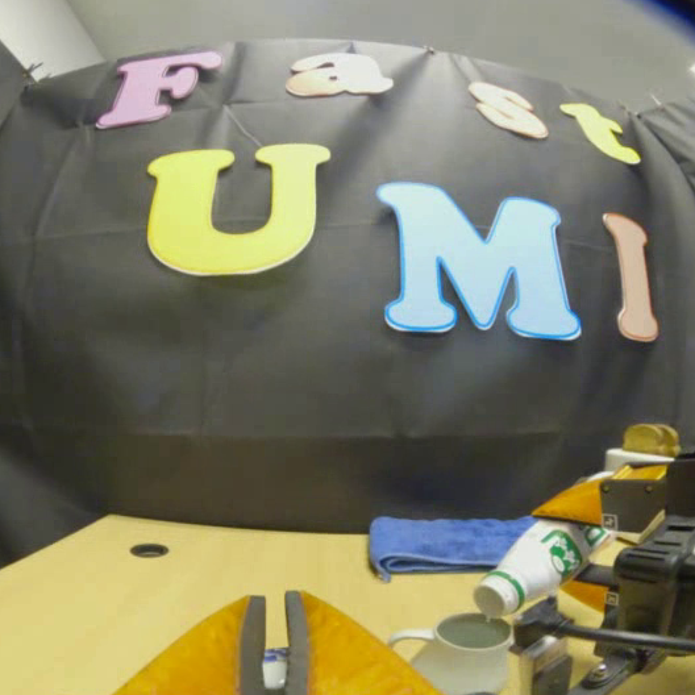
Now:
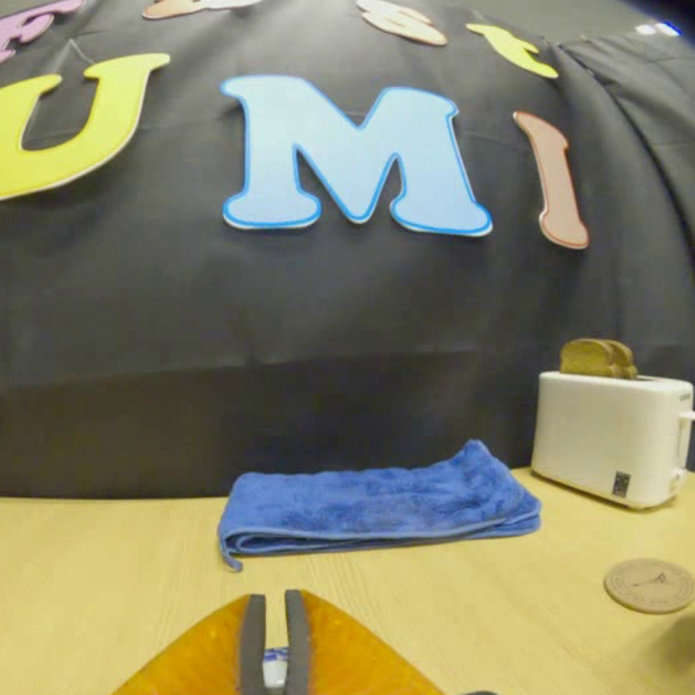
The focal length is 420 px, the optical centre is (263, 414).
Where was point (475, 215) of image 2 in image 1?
[569, 321]
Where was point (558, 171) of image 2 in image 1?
[637, 269]
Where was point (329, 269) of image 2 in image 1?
[459, 364]
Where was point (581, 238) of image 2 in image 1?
[651, 332]
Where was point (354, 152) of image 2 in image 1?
[482, 264]
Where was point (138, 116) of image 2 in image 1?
[314, 215]
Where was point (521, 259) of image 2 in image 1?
[601, 354]
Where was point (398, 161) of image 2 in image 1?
[514, 274]
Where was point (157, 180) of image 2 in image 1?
[327, 274]
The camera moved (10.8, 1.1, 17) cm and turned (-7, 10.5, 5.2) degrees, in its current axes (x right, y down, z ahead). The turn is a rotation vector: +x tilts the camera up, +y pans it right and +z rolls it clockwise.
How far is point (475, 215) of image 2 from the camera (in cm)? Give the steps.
Same point in image 1: (569, 321)
Lens distortion: too large to triangulate
Estimated depth ~ 49.5 cm
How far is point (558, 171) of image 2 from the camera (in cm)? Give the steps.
Same point in image 1: (637, 269)
Lens distortion: too large to triangulate
Estimated depth ~ 49.1 cm
